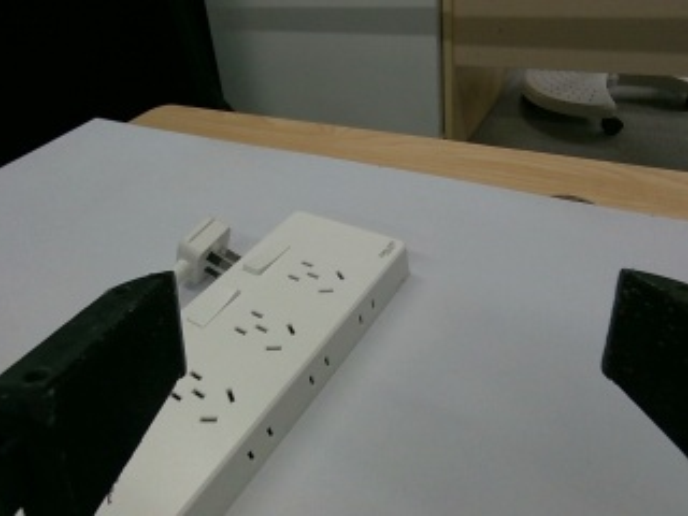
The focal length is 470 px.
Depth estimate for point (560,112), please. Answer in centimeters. 172.6 cm
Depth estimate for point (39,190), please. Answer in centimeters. 45.5 cm
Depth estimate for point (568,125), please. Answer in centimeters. 164.0 cm
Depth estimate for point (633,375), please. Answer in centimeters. 8.7 cm
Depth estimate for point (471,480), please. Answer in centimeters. 19.0 cm
